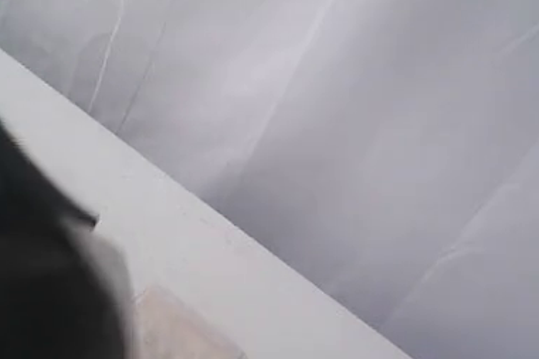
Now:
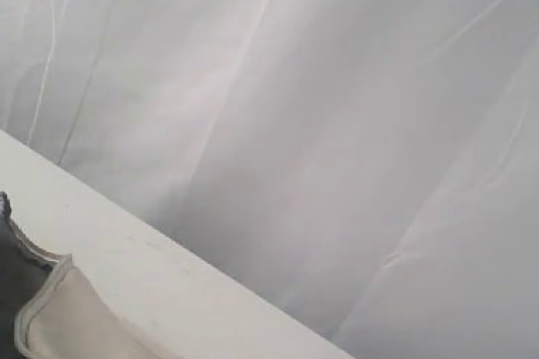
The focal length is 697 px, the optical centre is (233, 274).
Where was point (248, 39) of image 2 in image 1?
[319, 19]
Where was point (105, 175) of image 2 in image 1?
[163, 148]
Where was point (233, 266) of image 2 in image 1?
[284, 248]
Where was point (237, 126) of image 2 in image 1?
[299, 108]
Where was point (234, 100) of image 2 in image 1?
[299, 80]
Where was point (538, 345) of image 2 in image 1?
out of view
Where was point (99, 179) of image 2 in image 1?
[157, 152]
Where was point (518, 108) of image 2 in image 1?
out of view
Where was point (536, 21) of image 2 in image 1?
out of view
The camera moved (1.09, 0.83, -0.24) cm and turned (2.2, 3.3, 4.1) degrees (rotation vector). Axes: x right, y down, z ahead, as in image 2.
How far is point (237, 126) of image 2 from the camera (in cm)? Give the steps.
Same point in image 1: (299, 108)
Lens distortion: small
With the camera's turn undone = (299, 108) rotated by (-2.2, -3.3, -4.1) degrees = (247, 134)
Disparity in x = 247 - 237 = 10 px
Pixels from centre = 247 - 233 = 14 px
Depth = (focal length × move right - pixels from centre × move ahead) / disparity = (697 × 1.09 - 14 × (-0.24)) / 10 = (759.73 - (-3.36)) / 10 = 763.09 / 10 = 76.3 cm
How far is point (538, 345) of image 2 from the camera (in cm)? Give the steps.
Same point in image 1: out of view, so can't triangulate
Estimated depth ≈ 76.6 cm
